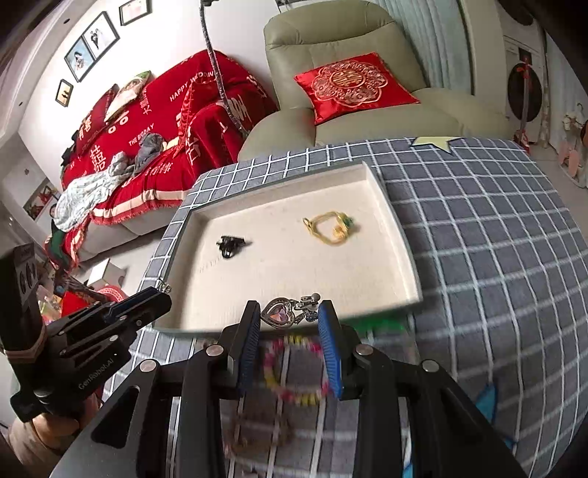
Q: Can you tell me whether the point at [246, 117] or the point at [181, 253] is closer to the camera?
A: The point at [181, 253].
Q: What depth does the camera see the point at [397, 147] at? Answer in cm. No need to be exact. Say it as you would aloud.
A: Thirty-four centimetres.
Q: How distant is the point at [251, 206] from the point at [168, 338]? Answer in cm. No need to be exact. Say it as you would aloud.
A: Twenty-three centimetres.
Q: Estimate the camera's range to the point at [365, 356]. Answer in cm. No need to be exact. Say it as you would aloud.
A: Seven centimetres.
Q: I'm trying to figure out how much farther back the point at [463, 139] is than the point at [168, 338]. Any idea? Answer in cm. No need to be exact. Say it as you would aloud.
A: Four centimetres.
Q: Give me the range from the camera to the point at [251, 206]. Answer in cm. No need to be exact. Say it as you would aloud.
A: Thirty-five centimetres.
Q: need distance the point at [246, 117] to the point at [397, 147]
Answer in cm. No need to be exact. Say it as you would aloud.
A: Ninety-three centimetres.
Q: Measure the point at [181, 253] to the point at [365, 356], straight line. Answer in cm. No need to be exact. Say it as you would aloud.
A: Thirty-one centimetres.
